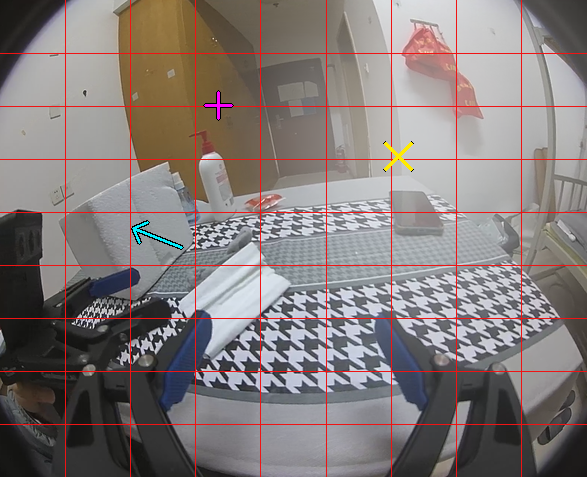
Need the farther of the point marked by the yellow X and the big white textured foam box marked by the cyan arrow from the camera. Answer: the point marked by the yellow X
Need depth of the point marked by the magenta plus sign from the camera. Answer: 1.666m
